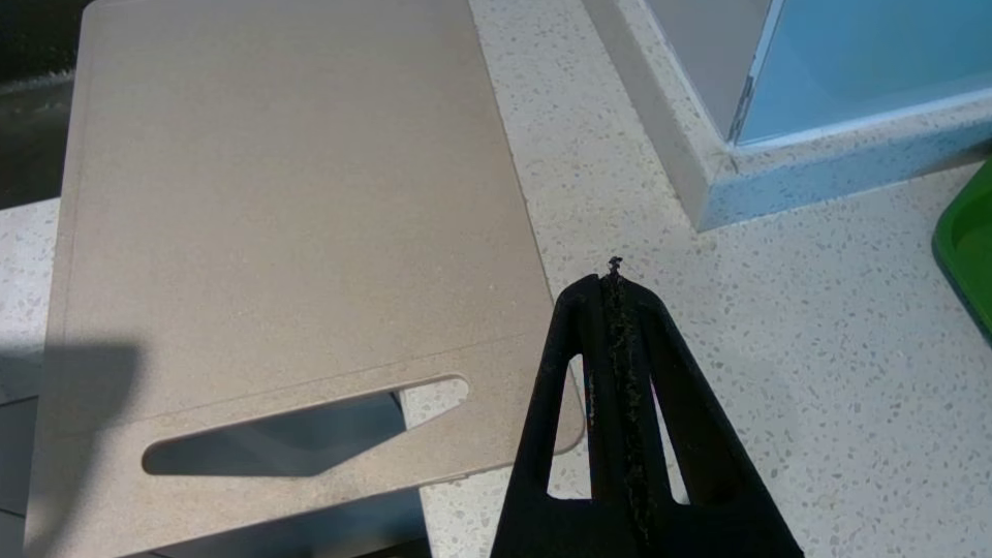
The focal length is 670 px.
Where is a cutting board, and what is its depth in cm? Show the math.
Pixel: (273, 217)
Endpoints: (50, 292), (520, 185)
Span in the image = sqrt((520 - 50)**2 + (292 - 185)**2) = 482 px
Physical span ~ 26.4 cm
Depth = focal length * physical span / span in the image = 670 * 26.4 / 482 = 36.7 cm
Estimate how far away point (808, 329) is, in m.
0.344
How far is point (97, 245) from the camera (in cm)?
37.5
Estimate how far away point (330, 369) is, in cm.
32.9
